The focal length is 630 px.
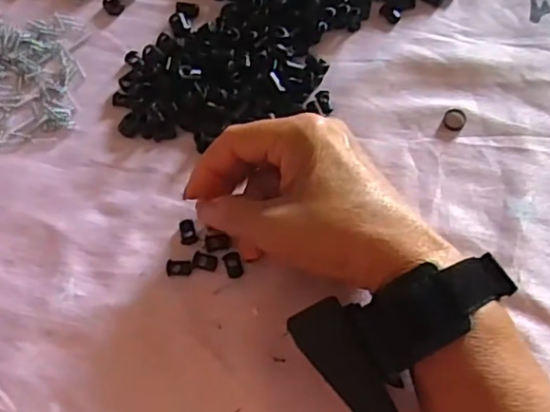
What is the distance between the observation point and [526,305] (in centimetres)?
34.3

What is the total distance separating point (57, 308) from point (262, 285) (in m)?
0.12

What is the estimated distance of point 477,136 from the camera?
38.0 centimetres

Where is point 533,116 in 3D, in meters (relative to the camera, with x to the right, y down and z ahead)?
(0.158, -0.055, 0.384)

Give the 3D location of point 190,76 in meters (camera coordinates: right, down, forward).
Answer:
(-0.052, -0.080, 0.384)

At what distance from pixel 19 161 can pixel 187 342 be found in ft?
0.52

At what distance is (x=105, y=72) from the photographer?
0.41m

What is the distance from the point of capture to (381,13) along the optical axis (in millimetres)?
415

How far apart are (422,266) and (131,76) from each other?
227 mm

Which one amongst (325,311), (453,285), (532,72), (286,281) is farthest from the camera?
(532,72)

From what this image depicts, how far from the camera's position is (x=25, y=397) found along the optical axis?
0.33m

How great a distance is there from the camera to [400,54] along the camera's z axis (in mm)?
400

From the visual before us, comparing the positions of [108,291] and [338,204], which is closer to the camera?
[338,204]

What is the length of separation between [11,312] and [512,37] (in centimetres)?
34.8

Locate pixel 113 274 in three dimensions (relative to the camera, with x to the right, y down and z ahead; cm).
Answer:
(-9.2, 3.9, 35.7)

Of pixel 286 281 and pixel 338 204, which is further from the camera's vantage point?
pixel 286 281

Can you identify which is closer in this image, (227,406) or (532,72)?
(227,406)

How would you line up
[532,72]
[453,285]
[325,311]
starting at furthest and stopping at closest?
[532,72], [325,311], [453,285]

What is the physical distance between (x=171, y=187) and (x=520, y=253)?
0.20 m

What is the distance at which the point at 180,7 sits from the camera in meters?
0.42

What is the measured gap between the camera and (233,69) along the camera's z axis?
38.9 centimetres

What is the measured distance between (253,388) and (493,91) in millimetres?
233

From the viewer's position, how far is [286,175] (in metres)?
0.31
